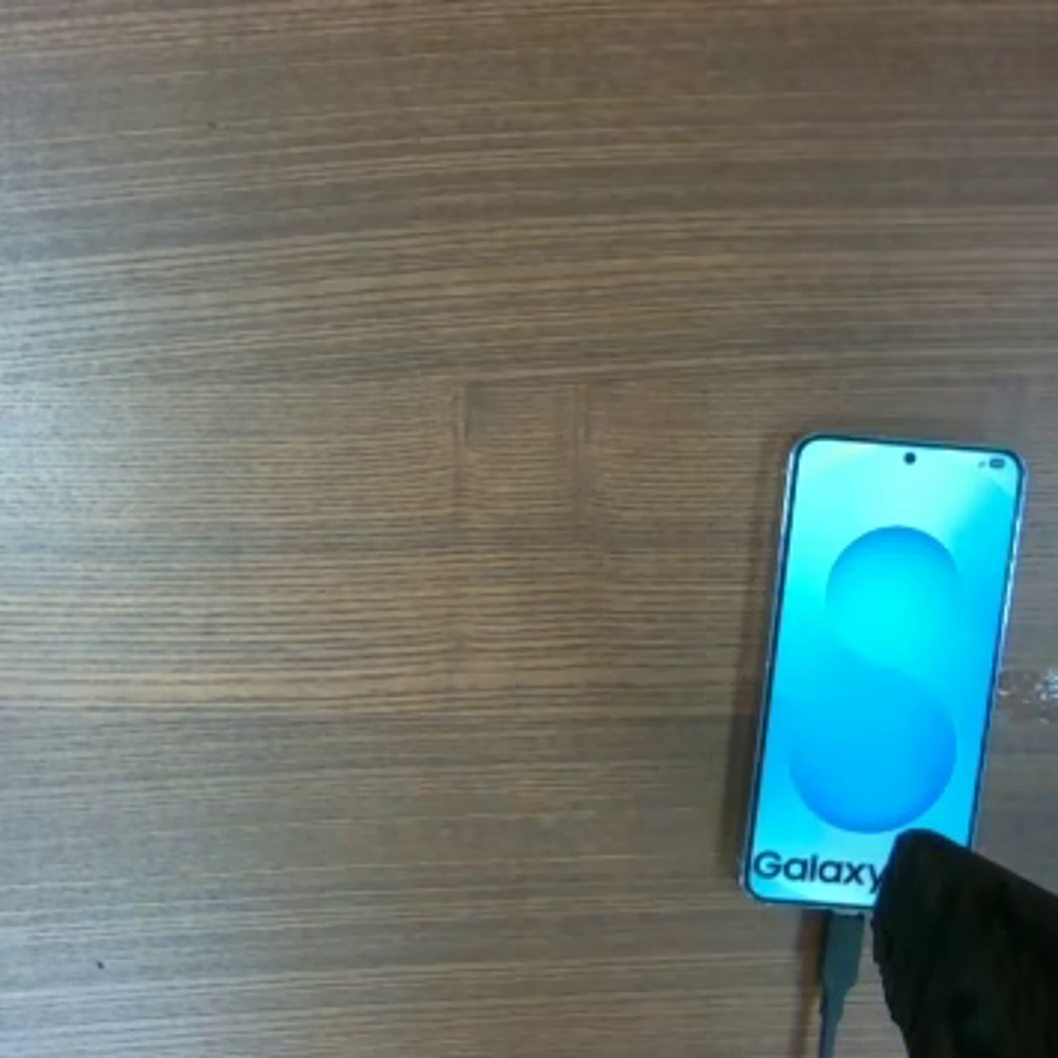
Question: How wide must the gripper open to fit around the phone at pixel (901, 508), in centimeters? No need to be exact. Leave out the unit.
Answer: 7

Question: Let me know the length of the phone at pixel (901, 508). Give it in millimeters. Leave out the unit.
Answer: 144

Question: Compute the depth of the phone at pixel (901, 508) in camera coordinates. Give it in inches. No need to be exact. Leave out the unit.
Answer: 11

